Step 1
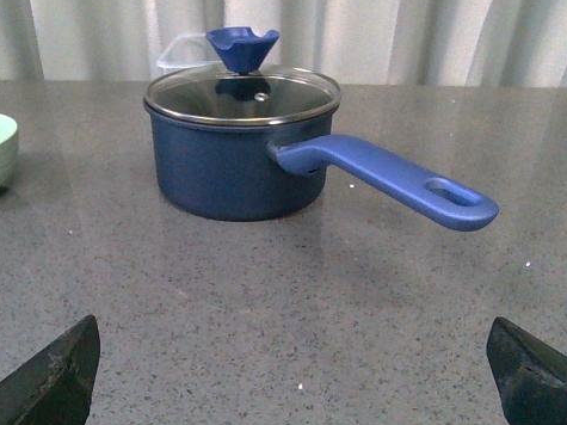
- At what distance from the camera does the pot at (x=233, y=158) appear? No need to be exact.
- 360mm
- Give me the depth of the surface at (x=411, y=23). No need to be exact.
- 757mm
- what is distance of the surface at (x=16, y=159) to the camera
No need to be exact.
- 421mm
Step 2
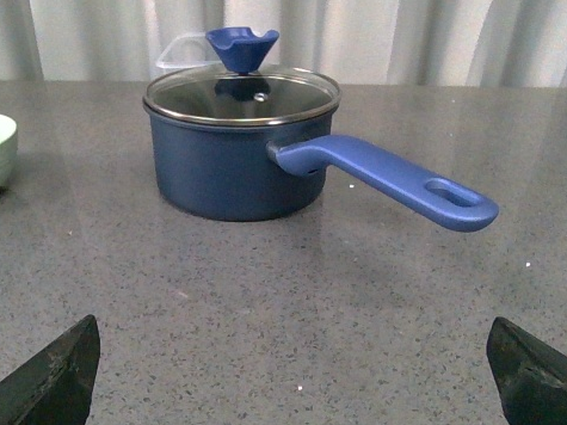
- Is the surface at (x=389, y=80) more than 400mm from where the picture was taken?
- Yep
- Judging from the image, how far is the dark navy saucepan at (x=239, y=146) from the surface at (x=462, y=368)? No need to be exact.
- 208mm
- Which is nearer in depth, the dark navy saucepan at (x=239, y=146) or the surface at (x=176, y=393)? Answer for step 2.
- The surface at (x=176, y=393)
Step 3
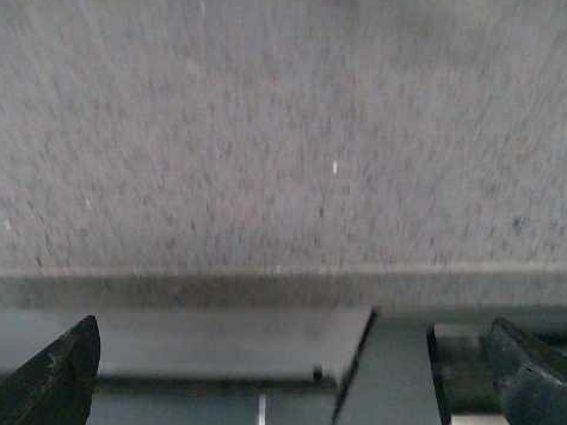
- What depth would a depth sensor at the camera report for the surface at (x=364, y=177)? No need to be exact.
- 218mm
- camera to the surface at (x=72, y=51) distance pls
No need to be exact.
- 274mm
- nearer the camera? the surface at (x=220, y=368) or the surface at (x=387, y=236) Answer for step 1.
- The surface at (x=220, y=368)
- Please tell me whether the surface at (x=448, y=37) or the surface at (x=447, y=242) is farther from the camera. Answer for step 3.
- The surface at (x=448, y=37)
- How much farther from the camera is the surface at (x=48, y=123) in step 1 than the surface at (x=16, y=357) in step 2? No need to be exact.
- 337mm
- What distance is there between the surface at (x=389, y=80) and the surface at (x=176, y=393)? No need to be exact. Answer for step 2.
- 680mm
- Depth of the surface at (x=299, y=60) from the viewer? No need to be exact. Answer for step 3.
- 263mm
